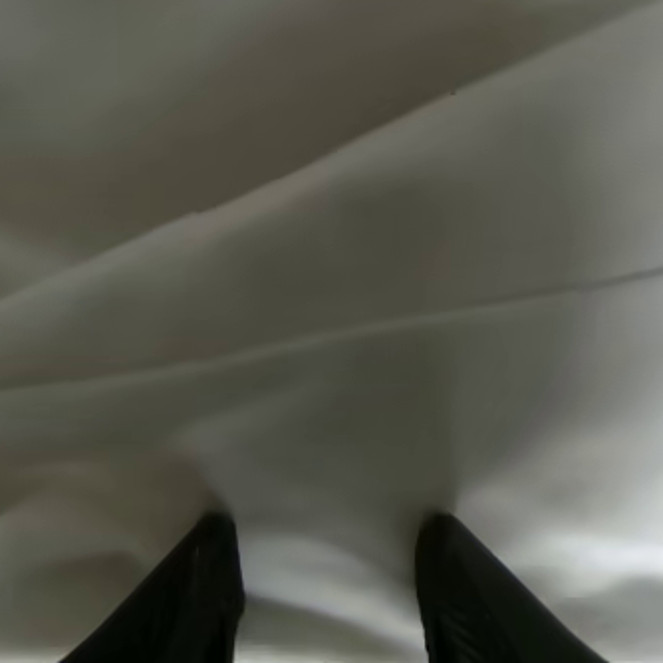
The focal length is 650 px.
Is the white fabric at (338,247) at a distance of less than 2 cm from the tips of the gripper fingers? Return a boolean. False
